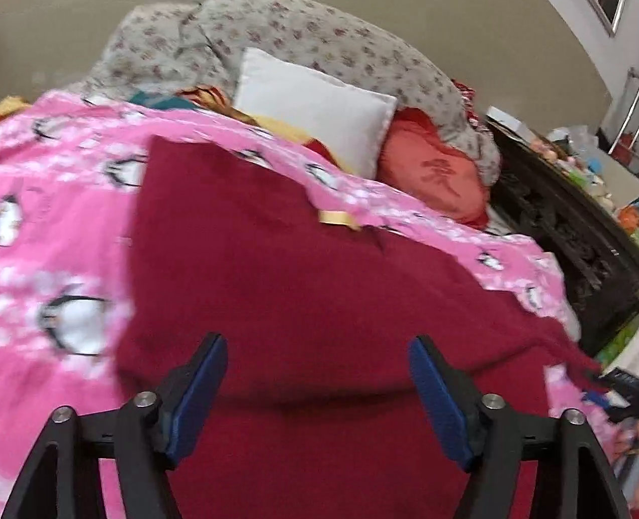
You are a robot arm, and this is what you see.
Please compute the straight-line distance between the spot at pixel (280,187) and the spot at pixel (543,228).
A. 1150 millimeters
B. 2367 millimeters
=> A
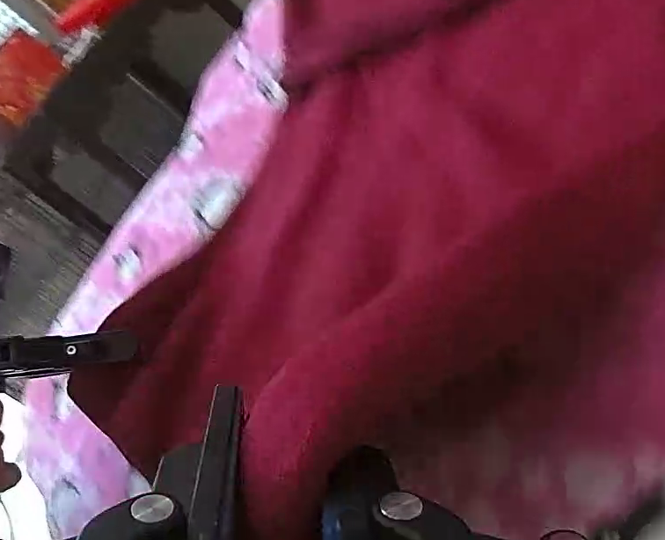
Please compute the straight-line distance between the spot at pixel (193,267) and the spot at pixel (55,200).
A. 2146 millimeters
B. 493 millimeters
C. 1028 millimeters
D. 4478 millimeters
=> A
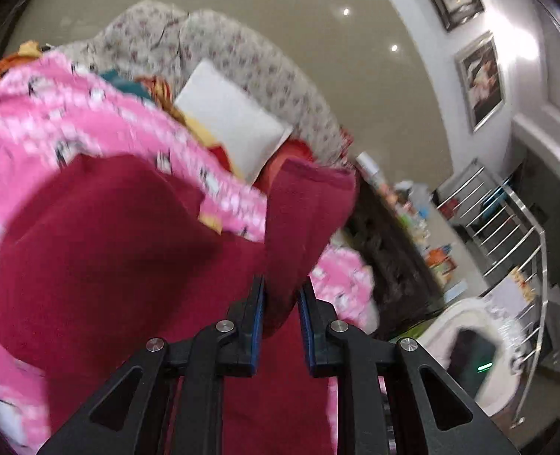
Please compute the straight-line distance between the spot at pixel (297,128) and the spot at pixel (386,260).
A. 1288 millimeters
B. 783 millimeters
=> B
